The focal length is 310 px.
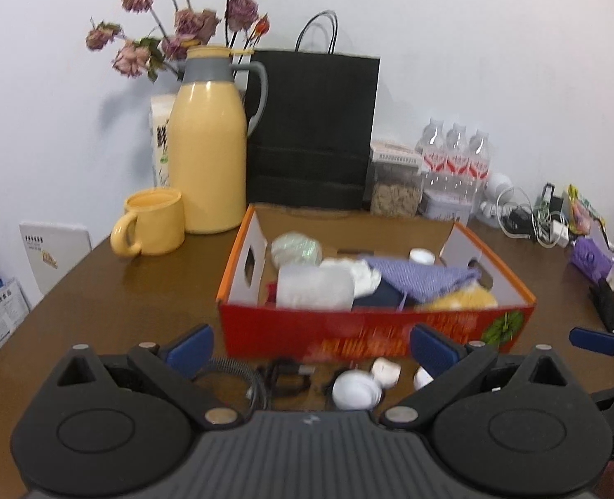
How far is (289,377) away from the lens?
0.261 m

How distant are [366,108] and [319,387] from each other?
48.8cm

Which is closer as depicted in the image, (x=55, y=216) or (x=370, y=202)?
(x=370, y=202)

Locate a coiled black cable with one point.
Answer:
(232, 377)

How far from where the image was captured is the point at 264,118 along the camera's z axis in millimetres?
564

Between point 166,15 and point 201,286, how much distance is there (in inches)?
26.05

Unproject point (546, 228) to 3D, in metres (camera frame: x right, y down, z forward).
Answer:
(0.644, -0.058, 0.644)

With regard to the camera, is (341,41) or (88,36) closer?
(88,36)

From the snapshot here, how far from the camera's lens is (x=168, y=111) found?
48.8 cm

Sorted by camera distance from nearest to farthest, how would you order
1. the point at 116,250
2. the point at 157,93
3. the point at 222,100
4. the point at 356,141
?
the point at 116,250 < the point at 222,100 < the point at 356,141 < the point at 157,93

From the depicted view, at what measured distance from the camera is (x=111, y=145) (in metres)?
0.685

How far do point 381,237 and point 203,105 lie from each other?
0.345 meters

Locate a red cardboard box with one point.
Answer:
(372, 329)

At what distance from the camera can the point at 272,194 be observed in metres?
0.622

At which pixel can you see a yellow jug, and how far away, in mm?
(209, 148), 446 mm

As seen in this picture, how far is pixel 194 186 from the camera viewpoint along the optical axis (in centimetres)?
46.4

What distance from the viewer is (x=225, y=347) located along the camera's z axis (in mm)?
288

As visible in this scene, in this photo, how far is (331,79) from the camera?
0.518m

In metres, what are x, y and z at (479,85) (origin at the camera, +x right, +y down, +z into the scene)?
(0.413, -0.396, 0.582)

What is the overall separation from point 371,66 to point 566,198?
700 mm
